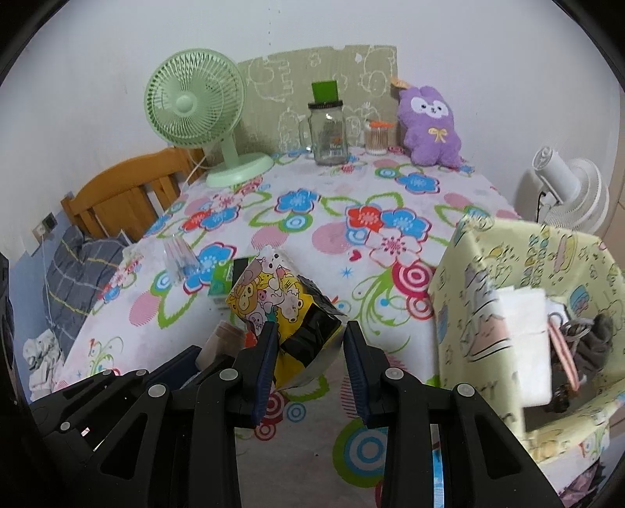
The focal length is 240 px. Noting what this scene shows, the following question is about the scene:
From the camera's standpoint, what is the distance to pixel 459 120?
0.46 m

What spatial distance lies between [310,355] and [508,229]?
162 millimetres

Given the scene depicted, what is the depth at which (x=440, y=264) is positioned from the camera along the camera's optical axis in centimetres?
17.8

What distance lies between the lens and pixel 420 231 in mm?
286

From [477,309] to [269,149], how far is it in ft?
2.09

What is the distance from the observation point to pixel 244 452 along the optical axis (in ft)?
0.45

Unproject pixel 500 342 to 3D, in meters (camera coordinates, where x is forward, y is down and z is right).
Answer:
(0.077, 0.033, 0.084)

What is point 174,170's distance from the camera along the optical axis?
61.1 centimetres

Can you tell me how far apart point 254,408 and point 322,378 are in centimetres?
12.0

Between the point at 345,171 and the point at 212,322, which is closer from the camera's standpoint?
the point at 212,322

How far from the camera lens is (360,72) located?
42.7 centimetres

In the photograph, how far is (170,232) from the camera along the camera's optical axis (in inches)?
15.23

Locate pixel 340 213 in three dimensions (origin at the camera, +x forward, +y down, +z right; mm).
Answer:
(336, -77, 43)

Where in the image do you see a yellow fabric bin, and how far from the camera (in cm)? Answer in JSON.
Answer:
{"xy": [488, 312], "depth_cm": 9.2}

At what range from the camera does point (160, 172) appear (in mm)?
615

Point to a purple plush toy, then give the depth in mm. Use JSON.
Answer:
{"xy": [429, 125], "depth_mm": 394}

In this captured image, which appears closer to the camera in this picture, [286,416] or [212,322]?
[286,416]

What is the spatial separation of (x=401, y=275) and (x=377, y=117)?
1.557 ft

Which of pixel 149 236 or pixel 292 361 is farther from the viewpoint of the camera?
pixel 149 236
